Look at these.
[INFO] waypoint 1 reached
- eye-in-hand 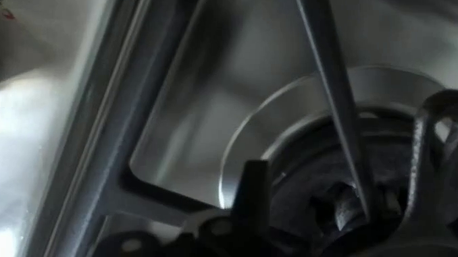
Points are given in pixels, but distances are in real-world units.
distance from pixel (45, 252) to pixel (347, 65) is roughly 16.5 cm
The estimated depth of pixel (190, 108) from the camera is 25.3 cm.
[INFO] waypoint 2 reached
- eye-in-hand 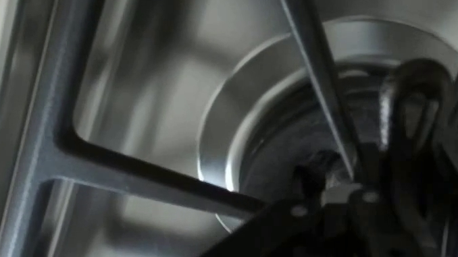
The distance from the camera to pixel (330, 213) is 12.6 cm.
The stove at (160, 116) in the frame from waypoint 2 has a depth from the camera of 24.2 cm.
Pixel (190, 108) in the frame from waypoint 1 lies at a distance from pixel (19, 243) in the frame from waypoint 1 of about 9.4 cm.
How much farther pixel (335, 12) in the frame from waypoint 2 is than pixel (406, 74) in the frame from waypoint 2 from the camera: 8.2 cm.
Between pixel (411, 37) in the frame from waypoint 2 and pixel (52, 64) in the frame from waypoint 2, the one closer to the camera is pixel (52, 64) in the frame from waypoint 2.
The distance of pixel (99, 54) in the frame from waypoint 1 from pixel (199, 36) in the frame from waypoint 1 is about 6.0 cm.
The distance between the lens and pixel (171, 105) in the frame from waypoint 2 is 24.0 cm.
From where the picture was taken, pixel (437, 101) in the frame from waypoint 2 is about 13.8 cm away.
